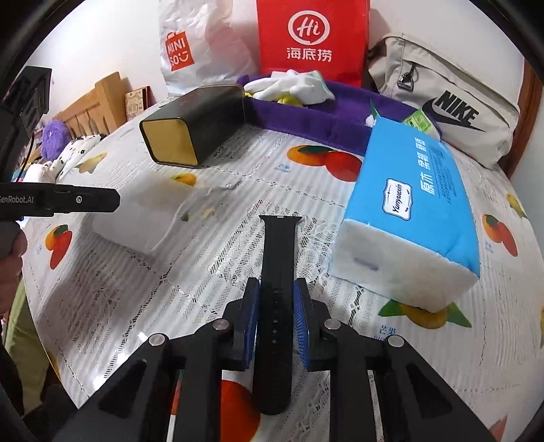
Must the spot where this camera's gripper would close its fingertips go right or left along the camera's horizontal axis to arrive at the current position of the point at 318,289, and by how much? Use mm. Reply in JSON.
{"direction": "right", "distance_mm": 25}

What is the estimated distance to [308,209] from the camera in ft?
0.554

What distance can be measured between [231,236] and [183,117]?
124 millimetres

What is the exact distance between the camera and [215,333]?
72 mm

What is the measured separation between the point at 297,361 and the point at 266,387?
0.075 ft

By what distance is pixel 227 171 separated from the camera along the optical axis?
0.202m

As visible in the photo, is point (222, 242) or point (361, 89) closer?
point (222, 242)

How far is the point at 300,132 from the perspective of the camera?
239mm

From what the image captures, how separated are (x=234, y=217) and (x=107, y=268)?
0.122 meters

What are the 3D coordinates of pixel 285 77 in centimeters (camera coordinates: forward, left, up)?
(23.8, -1.3, 21.6)

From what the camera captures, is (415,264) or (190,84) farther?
(190,84)

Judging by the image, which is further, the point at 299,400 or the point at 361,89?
the point at 361,89

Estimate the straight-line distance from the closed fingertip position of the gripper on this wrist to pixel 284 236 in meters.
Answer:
0.039

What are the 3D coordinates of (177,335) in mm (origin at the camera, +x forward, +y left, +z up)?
(107, 61, -64)

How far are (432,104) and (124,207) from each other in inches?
19.30

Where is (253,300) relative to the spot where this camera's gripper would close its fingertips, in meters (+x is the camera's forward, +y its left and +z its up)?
(-0.031, 0.012, 0.003)

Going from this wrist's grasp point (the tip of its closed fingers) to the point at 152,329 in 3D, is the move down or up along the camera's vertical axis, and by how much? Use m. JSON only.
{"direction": "down", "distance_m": 0.027}

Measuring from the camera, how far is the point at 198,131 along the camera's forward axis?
183 mm

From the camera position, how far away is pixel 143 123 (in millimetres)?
176

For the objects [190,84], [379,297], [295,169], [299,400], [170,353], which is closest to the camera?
[170,353]

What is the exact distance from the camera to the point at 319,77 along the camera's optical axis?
0.297 meters

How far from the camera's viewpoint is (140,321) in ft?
0.360

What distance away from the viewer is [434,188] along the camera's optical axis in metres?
0.098

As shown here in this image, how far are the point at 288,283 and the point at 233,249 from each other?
0.152 ft

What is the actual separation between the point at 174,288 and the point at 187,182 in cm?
11.4

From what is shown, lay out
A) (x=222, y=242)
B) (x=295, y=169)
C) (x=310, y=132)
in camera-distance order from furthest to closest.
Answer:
(x=310, y=132) → (x=295, y=169) → (x=222, y=242)

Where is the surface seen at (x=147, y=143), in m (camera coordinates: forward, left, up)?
(0.199, 0.154, 0.105)
